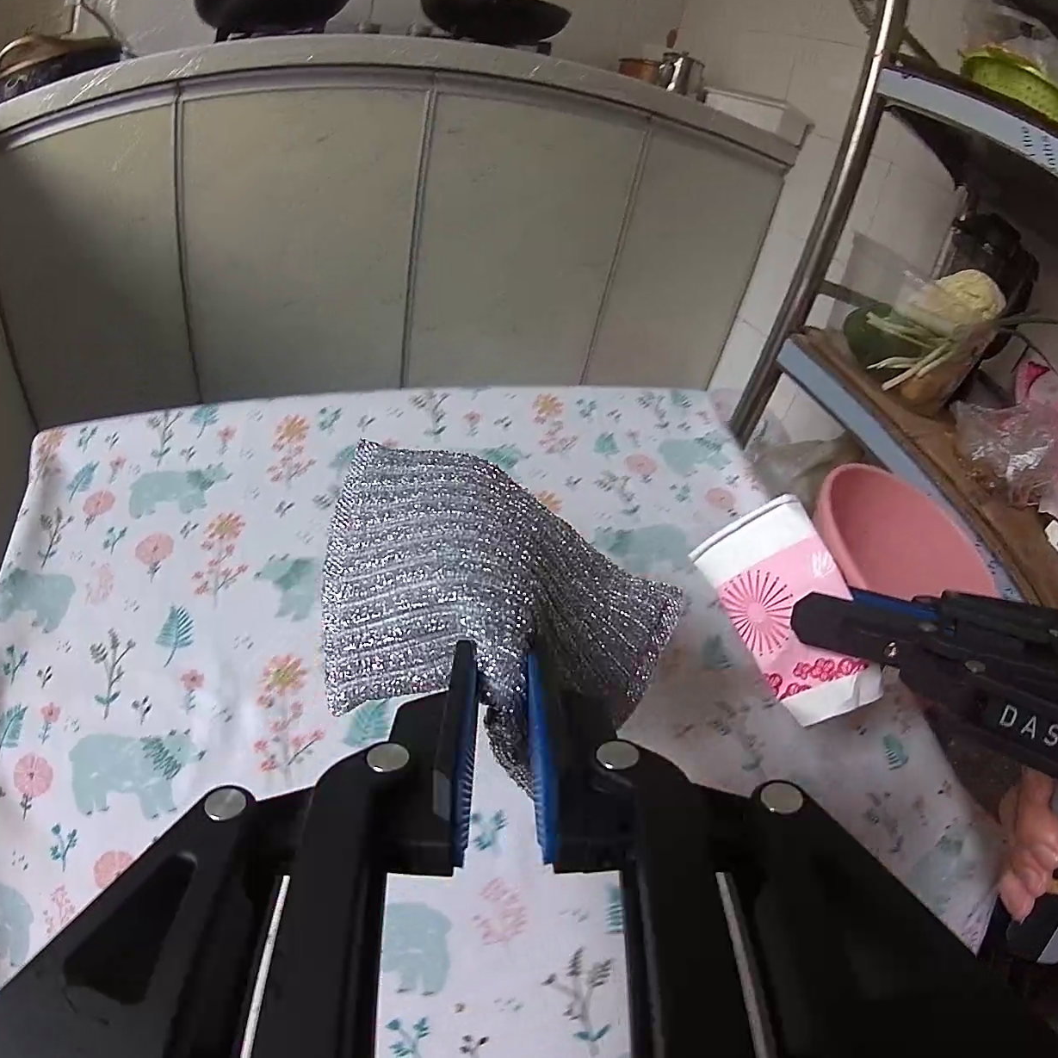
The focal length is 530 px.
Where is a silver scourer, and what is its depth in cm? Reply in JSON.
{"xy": [442, 550], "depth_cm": 13.8}
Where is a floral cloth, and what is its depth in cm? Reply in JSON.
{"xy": [151, 655], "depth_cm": 19.9}
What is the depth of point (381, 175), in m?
0.697
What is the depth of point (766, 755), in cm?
21.6
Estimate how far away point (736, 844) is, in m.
0.063
